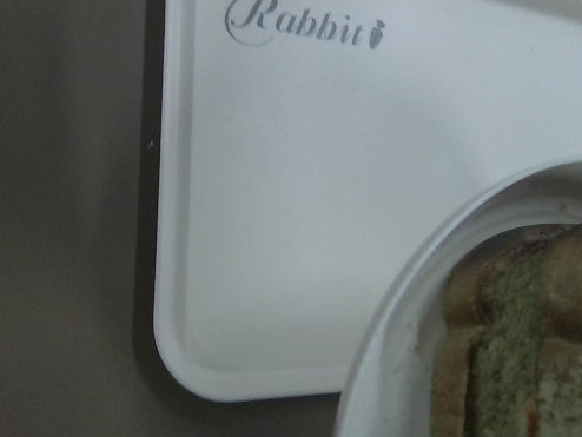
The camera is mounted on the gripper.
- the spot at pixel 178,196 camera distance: 24.2 cm
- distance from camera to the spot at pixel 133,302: 23.4 cm
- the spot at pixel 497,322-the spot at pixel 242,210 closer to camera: The spot at pixel 497,322
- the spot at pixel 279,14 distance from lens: 26.7 cm
